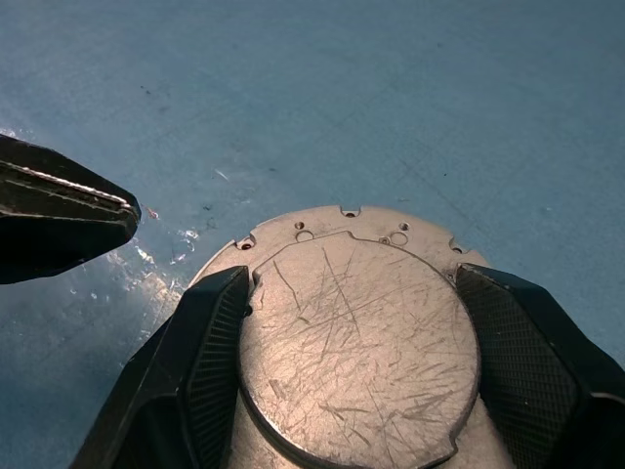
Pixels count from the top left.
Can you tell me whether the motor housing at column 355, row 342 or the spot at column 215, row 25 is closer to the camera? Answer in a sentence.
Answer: Between the motor housing at column 355, row 342 and the spot at column 215, row 25, the one closer to the camera is the motor housing at column 355, row 342.
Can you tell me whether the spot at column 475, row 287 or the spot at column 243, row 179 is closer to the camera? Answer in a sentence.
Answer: Of the spot at column 475, row 287 and the spot at column 243, row 179, the shallower in depth is the spot at column 475, row 287.
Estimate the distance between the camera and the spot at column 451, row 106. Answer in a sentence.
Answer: From the viewpoint of this photo, the spot at column 451, row 106 is 0.229m away.
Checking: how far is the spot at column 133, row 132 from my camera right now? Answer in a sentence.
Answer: From where the picture was taken, the spot at column 133, row 132 is about 0.207m away.
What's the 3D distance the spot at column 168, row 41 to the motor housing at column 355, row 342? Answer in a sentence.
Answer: The Euclidean distance from the spot at column 168, row 41 to the motor housing at column 355, row 342 measures 0.259m.
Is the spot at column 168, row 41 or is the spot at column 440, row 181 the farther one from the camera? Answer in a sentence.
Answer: Ranking the spot at column 168, row 41 and the spot at column 440, row 181 by depth, the farther comes out as the spot at column 168, row 41.
